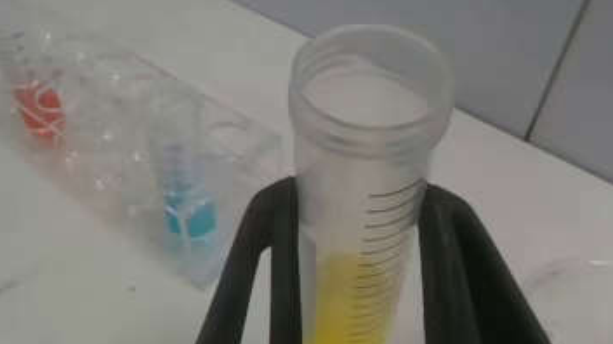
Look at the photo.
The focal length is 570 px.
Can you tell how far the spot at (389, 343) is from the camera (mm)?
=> 328
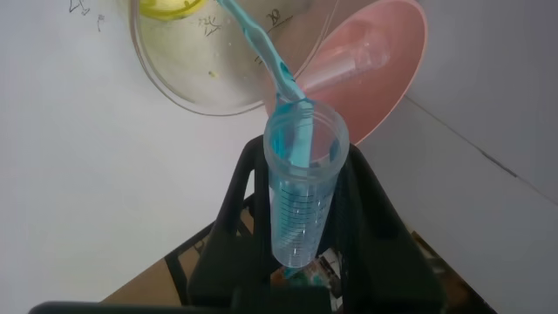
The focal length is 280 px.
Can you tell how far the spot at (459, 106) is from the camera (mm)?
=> 339
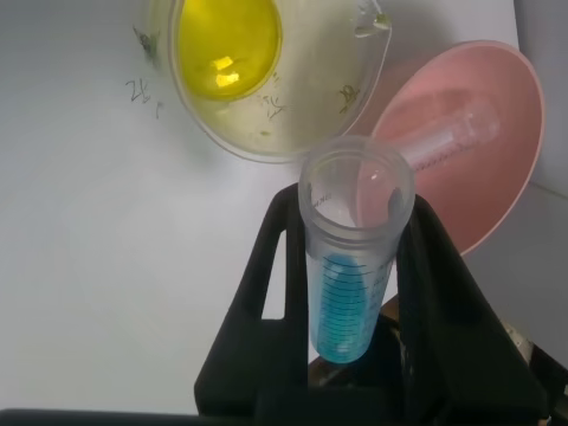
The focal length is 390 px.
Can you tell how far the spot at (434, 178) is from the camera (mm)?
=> 305
